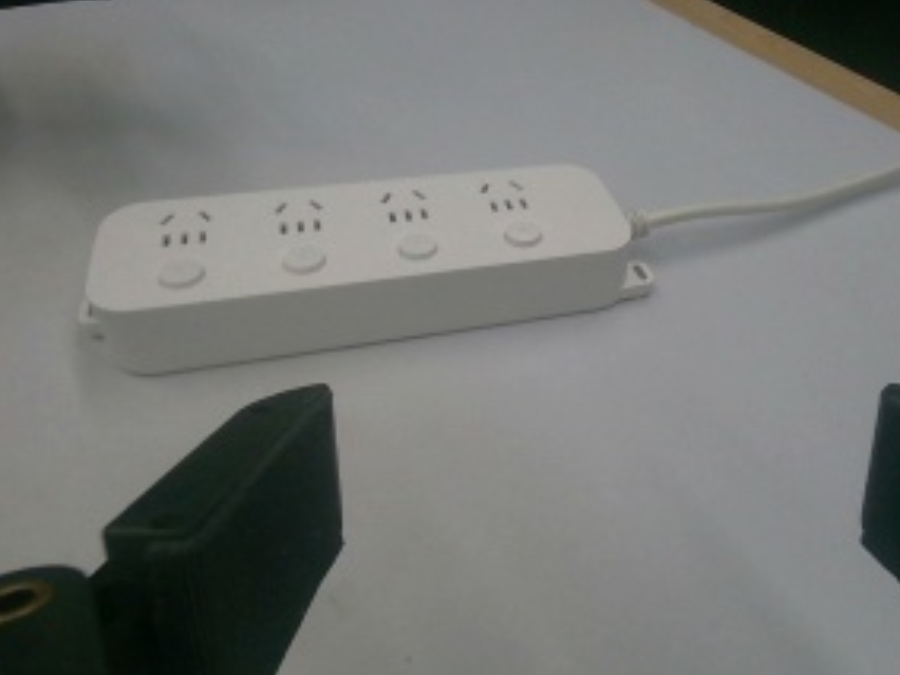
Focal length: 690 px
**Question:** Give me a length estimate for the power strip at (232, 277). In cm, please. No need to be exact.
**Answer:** 20 cm

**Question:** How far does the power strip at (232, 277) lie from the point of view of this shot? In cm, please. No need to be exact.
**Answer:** 24 cm

